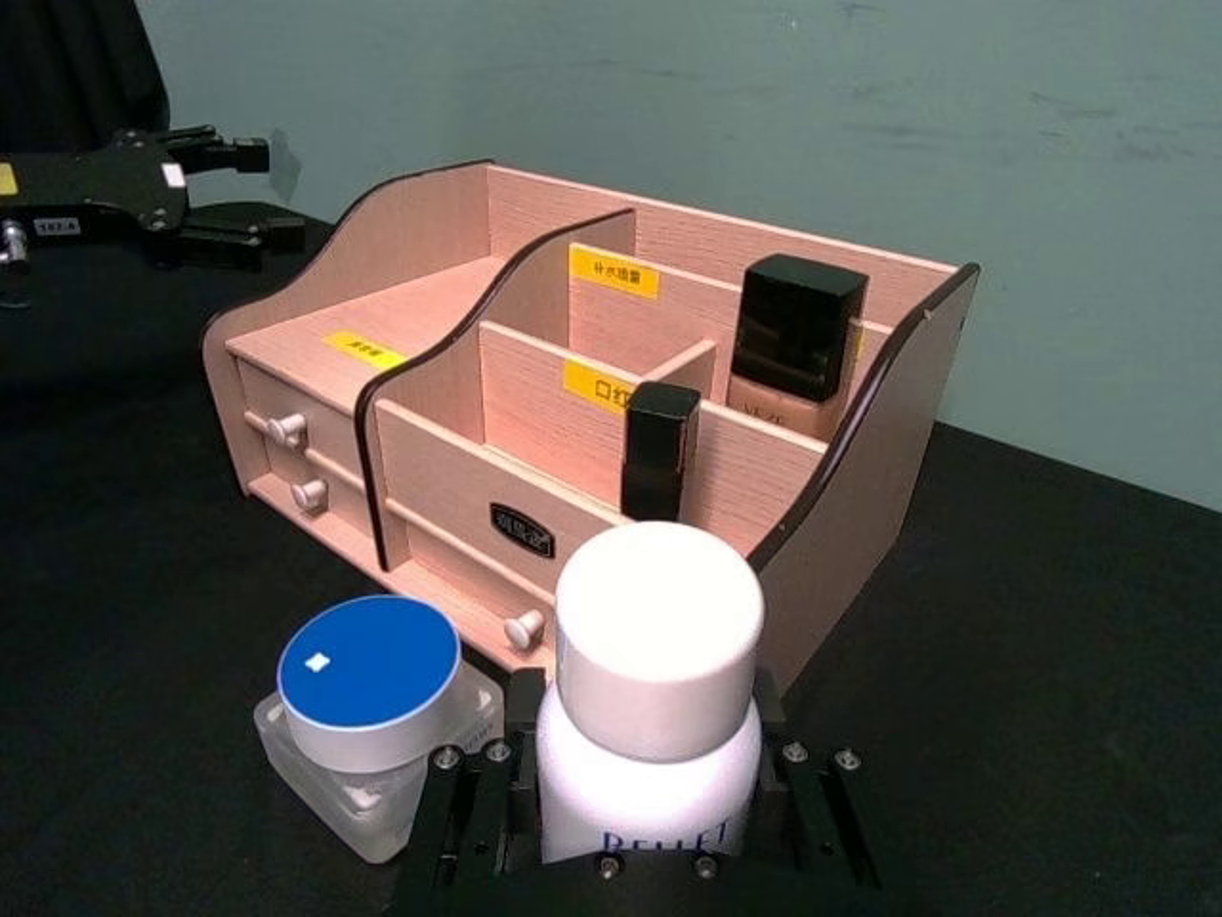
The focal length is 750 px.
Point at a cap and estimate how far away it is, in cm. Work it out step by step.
Position in the image: (659, 602)
Opposite edges: (659, 522), (659, 761)
Apparent span = 761 − 522 = 239 px
True span ≈ 4.0 cm
Depth = focal length × true span / apparent span = 750 × 4.0 / 239 = 12.6 cm
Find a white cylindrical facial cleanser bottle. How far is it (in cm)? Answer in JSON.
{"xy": [646, 740], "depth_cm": 11.7}
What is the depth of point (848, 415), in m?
0.235
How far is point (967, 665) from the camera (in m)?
0.302
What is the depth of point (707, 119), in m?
0.496
